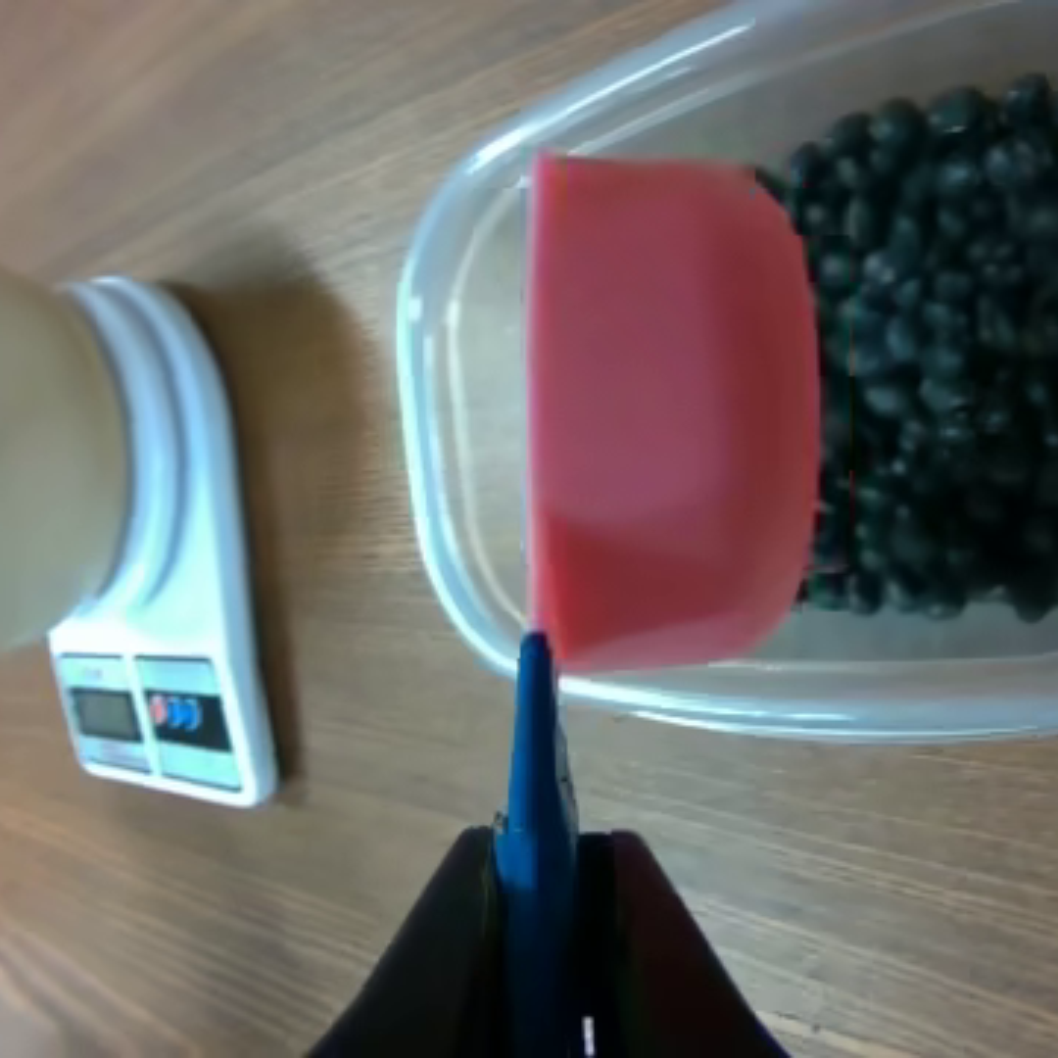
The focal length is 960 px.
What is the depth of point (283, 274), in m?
0.357
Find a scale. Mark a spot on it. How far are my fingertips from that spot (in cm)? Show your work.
Where the fingertips would meet: at (555, 877), depth ≈ 9.5 cm
Scale: at (151, 648), depth ≈ 39.7 cm
Ahead = object depth − fingertip depth = 39.7 − 9.5 = 30.2 cm
Right of the fingertips ≈ -16.9 cm
Down from the fingertips ≈ 1.6 cm
Total distance = √(ahead² + right² + down²) = √(30.2² + (-16.9)² + 1.6²) = 34.6 cm
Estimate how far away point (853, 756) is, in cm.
23.0
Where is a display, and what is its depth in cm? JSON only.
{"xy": [107, 709], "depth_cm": 43.4}
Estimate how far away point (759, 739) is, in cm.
24.6
